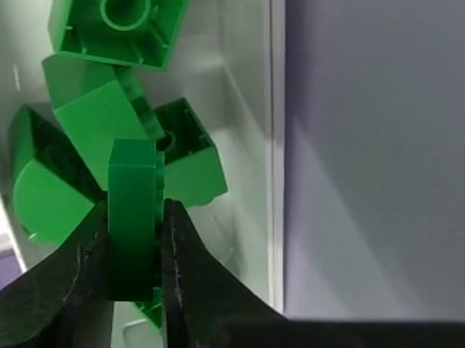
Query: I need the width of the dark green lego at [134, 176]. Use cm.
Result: That'd be about 1.1 cm.
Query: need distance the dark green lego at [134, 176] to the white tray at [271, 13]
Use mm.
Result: approx 57 mm
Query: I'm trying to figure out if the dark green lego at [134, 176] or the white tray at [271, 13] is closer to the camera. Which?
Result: That would be the dark green lego.
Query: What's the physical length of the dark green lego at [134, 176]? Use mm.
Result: It comes to about 36 mm.
